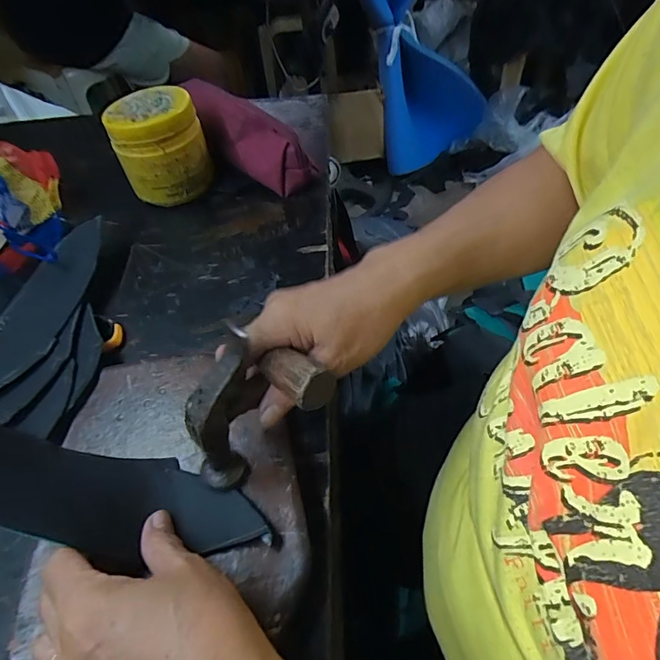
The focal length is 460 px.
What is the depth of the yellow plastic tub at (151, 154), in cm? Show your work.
Edge pixels: (139, 90), (184, 204)
True size ≈ 13.8 cm
Size in pixels = sqrt((184 - 139)^2 + (204 - 90)^2) = 123 px
Distance from the camera = focal length * true size / size in pixels = 460 * 13.8 / 123 = 51.6 cm
